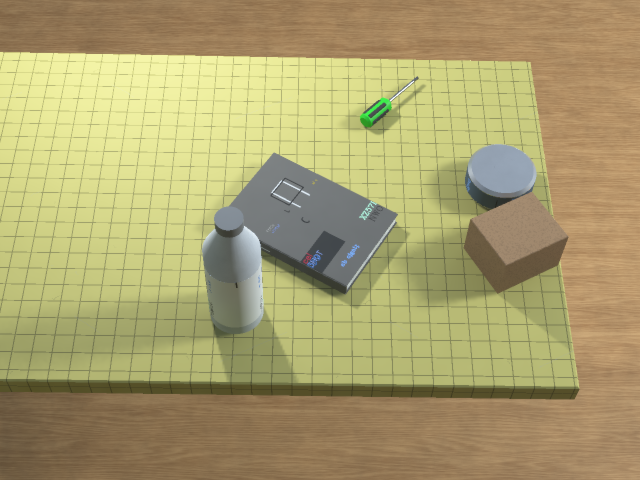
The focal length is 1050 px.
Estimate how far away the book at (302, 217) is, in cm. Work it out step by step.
Real span ≈ 18.5 cm
Opposite edges: (244, 187), (373, 255)
Span in the image = sqrt((373 - 244)^2 + (255 - 187)^2) = 146 px
Distance = focal length * real span / span in the image = 1050 * 18.5 / 146 = 133.0 cm
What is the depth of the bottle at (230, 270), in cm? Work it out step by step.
Real span ≈ 5.9 cm
Opposite edges: (205, 272), (261, 268)
Span in the image = sqrt((261 - 205)^2 + (272 - 268)^2) = 56 px
Distance = focal length * real span / span in the image = 1050 * 5.9 / 56 = 110.6 cm
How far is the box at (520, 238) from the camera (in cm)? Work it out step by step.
Real span ≈ 10.8 cm
Opposite edges: (473, 261), (556, 222)
Span in the image = sqrt((556 - 473)^2 + (261 - 222)^2) = 92 px
Distance = focal length * real span / span in the image = 1050 * 10.8 / 92 = 123.3 cm
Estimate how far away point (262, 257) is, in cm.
126.4
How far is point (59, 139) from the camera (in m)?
1.362
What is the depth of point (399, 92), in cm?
140.3
